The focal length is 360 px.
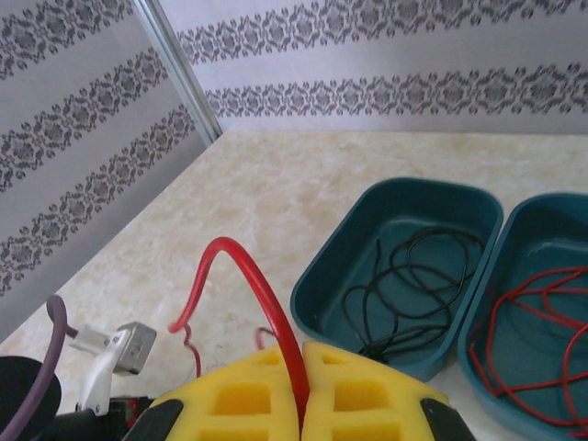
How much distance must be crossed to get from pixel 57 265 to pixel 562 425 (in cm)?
77.2

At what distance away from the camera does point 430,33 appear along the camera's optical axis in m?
0.526

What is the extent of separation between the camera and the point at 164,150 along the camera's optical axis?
831 mm

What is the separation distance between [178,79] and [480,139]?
645mm

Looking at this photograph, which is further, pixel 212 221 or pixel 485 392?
pixel 212 221

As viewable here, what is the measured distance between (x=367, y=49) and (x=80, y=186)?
583mm

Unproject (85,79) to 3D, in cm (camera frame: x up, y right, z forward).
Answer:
(27.1, -38.9, 66.9)

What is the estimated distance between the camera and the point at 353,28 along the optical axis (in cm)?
57.7

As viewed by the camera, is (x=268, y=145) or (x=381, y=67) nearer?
(x=381, y=67)

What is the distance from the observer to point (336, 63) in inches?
24.95

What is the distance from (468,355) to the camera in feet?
0.981

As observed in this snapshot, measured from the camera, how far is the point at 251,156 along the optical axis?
768 millimetres

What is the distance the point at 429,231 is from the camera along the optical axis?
0.459 m

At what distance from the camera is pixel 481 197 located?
1.335 feet

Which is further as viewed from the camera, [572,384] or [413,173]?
[413,173]

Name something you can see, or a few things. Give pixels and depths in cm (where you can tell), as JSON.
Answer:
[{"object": "red coil", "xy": [528, 340], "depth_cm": 33.8}, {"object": "red cable", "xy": [246, 271]}, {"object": "black cable", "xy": [404, 285]}]

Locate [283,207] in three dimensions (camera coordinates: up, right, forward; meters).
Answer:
(0.029, -0.018, 0.609)

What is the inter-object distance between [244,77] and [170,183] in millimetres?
301
